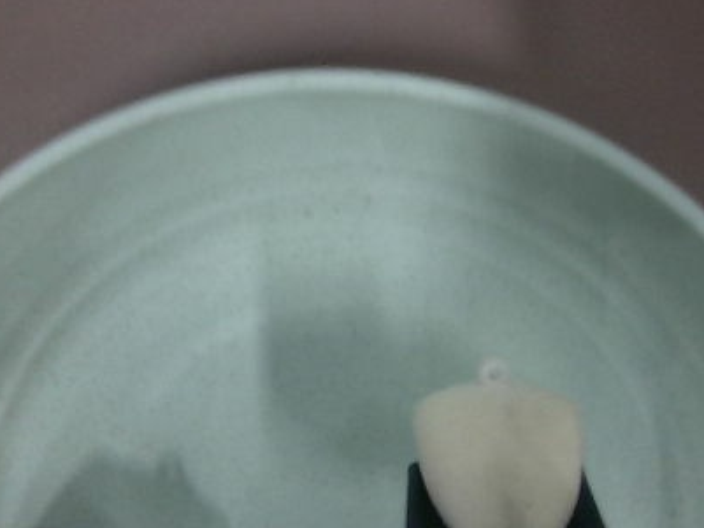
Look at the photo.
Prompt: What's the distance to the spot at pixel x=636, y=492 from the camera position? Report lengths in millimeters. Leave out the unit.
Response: 172

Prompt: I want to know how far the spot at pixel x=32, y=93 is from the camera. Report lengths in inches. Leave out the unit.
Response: 6.6

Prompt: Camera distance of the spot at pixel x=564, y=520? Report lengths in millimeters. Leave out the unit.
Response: 134

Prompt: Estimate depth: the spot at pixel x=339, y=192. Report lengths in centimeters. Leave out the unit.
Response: 16.1

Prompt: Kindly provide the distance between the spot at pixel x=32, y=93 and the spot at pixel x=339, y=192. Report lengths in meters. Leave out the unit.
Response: 0.065

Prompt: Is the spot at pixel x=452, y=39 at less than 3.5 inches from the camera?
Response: nope

